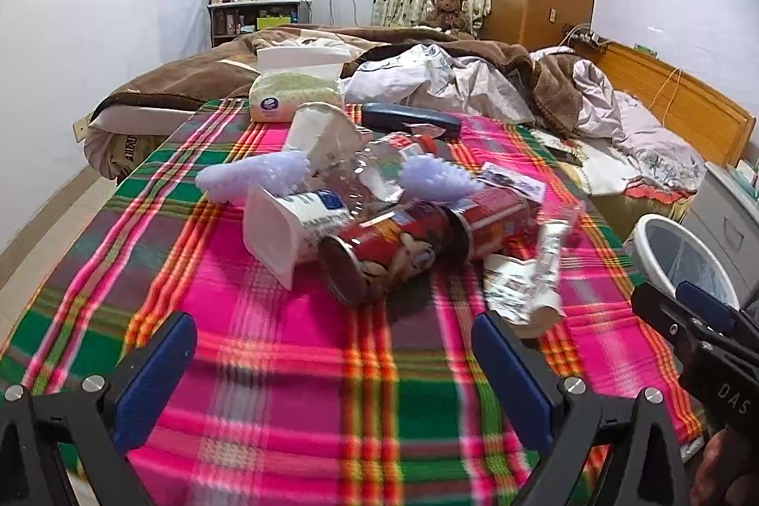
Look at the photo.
how wide the can located at column 371, row 256 is (inches)? -> Around 1.8 inches, I'd say.
How big is the can located at column 371, row 256 along its longest side (inches)? -> I'd guess 3.7 inches.
Which lies at the greater depth: the plaid cloth located at column 311, row 421 or the can located at column 371, row 256? -> The can, by depth.
